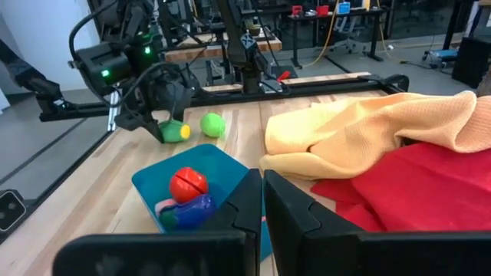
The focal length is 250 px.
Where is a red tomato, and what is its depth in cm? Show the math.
Position in the image: (188, 186)
Edges: (169, 192), (204, 175)
Apparent size = √((204 - 169)² + (192 - 175)²) = 39 px
Physical size ≈ 5.0 cm
Depth = focal length × physical size / apparent size = 250 × 5.0 / 39 = 32.1 cm
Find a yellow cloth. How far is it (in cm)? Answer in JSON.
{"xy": [327, 139], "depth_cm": 37.3}
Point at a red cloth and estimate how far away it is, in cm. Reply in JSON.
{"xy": [422, 192], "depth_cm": 24.3}
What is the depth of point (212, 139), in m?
0.541
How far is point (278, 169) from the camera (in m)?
0.394
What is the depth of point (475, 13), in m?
3.176
